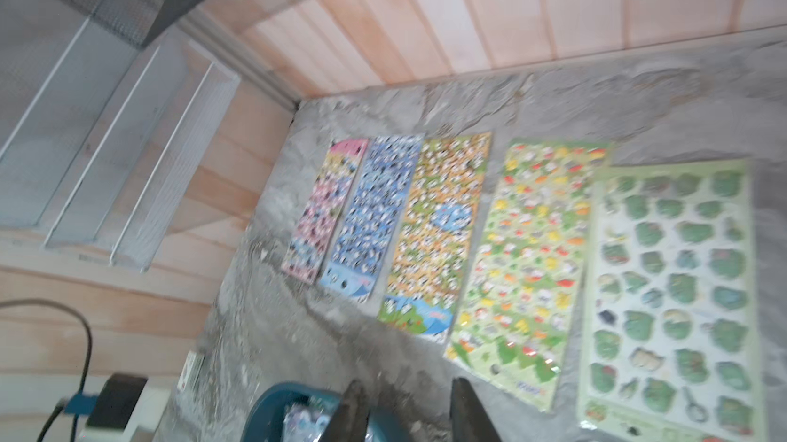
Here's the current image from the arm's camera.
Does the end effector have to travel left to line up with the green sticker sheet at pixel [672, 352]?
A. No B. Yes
A. No
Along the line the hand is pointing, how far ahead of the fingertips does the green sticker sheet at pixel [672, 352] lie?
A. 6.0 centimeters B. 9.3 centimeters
B. 9.3 centimeters
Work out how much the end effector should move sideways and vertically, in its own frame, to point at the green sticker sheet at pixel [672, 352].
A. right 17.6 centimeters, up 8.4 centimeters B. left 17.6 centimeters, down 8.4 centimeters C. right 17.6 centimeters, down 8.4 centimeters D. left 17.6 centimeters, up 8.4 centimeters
C. right 17.6 centimeters, down 8.4 centimeters
